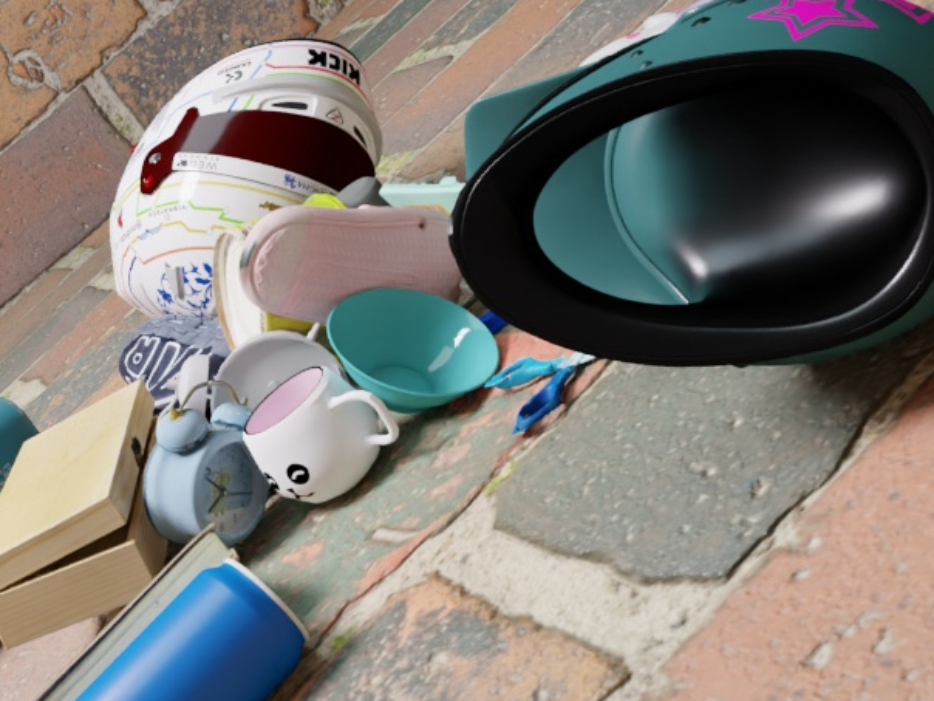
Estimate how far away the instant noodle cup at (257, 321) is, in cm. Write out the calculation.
Edges: (312, 194), (312, 339)
Real span parallel to the image plane ≈ 11.8 cm
Apparent span = 339 − 194 = 145 px
Focal length ≈ 1420 px
Depth = focal length × real span / apparent span = 1420 × 11.8 / 145 = 115.6 cm
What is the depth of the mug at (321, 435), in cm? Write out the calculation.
Edges: (279, 494), (376, 397)
Real span parallel to the image plane ≈ 9.5 cm
Apparent span = √((376 − 279)² + (494 − 397)²) = 137 px
Depth = focal length × real span / apparent span = 1420 × 9.5 / 137 = 98.5 cm
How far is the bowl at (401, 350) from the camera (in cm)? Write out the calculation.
Edges: (331, 348), (498, 348)
Real span parallel to the image plane ≈ 11.8 cm
Apparent span = 498 − 331 = 167 px
Depth = focal length × real span / apparent span = 1420 × 11.8 / 167 = 100.3 cm
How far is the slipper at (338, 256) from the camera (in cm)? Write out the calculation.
Edges: (242, 275), (462, 275)
Real span parallel to the image plane ≈ 16.3 cm
Apparent span = 462 − 242 = 220 px
Depth = focal length × real span / apparent span = 1420 × 16.3 / 220 = 105.2 cm
